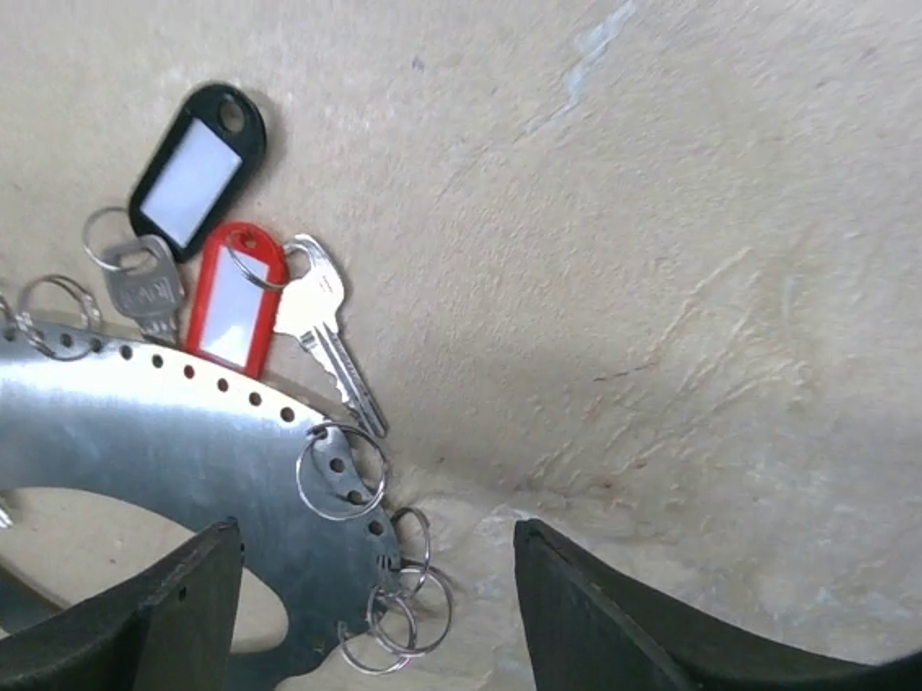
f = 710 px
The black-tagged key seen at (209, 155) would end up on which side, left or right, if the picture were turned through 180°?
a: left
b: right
b
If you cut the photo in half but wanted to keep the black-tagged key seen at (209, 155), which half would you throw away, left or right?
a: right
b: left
a
